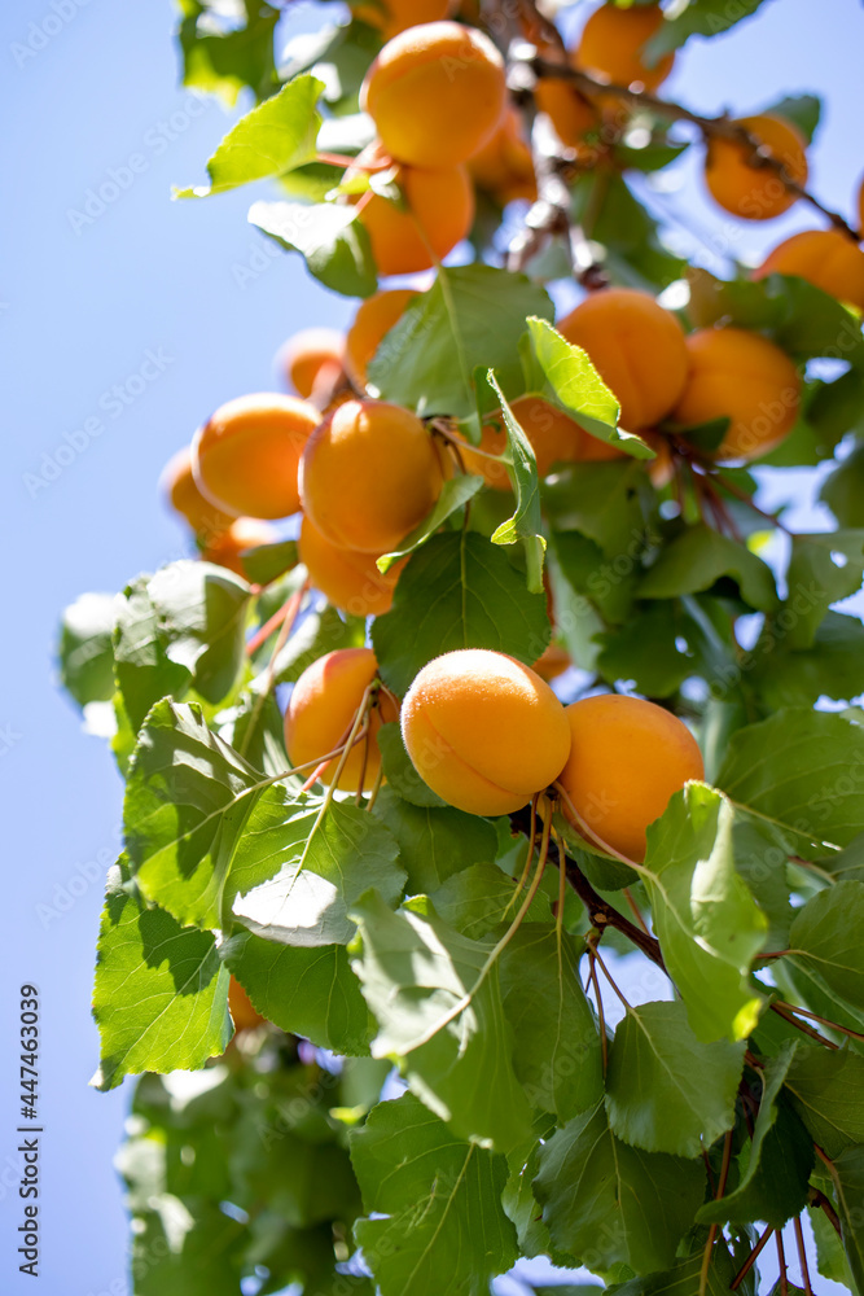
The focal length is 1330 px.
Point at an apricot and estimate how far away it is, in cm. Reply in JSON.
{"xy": [483, 731], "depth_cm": 35.7}
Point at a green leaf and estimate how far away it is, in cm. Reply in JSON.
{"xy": [442, 1021], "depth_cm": 31.9}
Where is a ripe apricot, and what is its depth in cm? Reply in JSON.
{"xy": [626, 766], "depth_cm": 37.0}
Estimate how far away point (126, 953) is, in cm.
40.2
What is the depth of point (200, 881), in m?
0.386
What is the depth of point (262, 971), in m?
0.390
